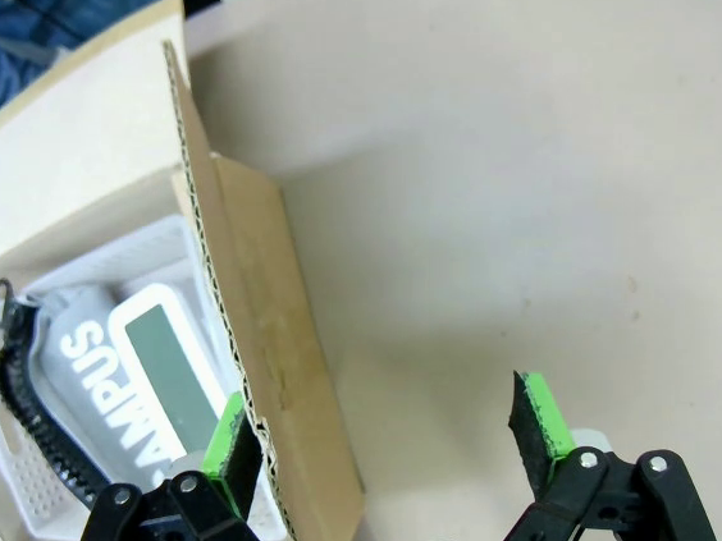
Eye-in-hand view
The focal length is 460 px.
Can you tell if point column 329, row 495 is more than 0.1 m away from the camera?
yes
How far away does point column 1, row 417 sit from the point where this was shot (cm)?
approximately 34.4 cm
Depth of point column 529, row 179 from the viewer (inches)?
approximately 11.9 in
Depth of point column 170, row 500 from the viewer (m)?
approximately 0.094 m
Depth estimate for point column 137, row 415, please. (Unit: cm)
approximately 29.5 cm
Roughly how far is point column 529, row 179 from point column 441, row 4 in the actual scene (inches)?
approximately 5.9 in
